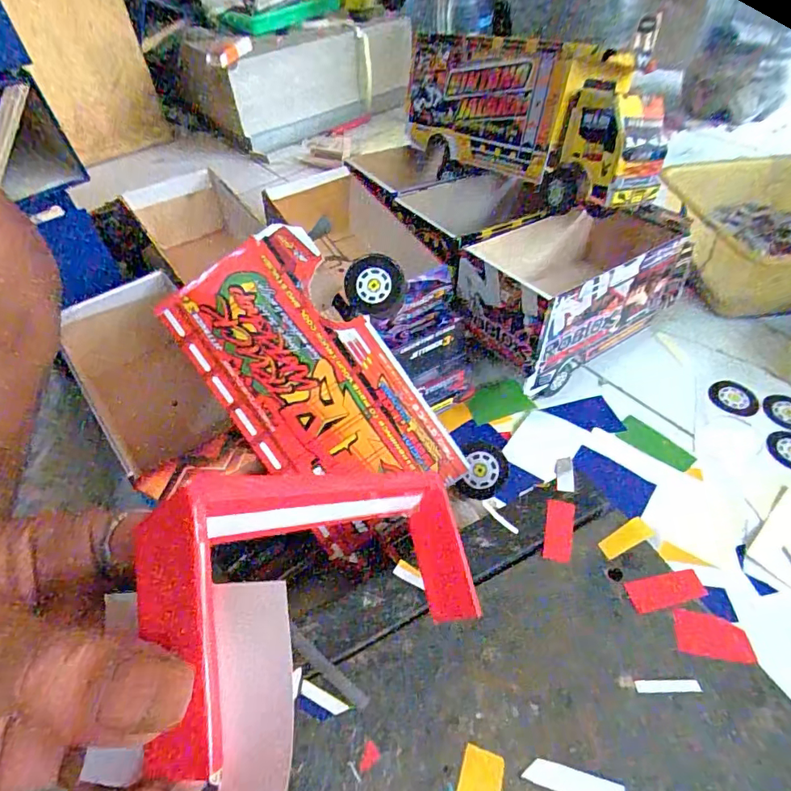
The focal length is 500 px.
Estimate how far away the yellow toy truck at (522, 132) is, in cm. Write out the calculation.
Endpoints: (407, 114), (666, 135)
True size ≈ 32.4 cm
Size in the image = √((666 − 407)² + (135 − 114)²) = 260 px
Distance from the camera = focal length × true size ÷ size in the image = 500 × 32.4 ÷ 260 = 62.3 cm
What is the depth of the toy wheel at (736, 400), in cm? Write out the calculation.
Endpoints: (709, 386), (758, 410)
True size ≈ 6.7 cm
Size in the image = √((758 − 709)² + (410 − 386)²) = 55 px
Distance from the camera = focal length × true size ÷ size in the image = 500 × 6.7 ÷ 55 = 60.9 cm
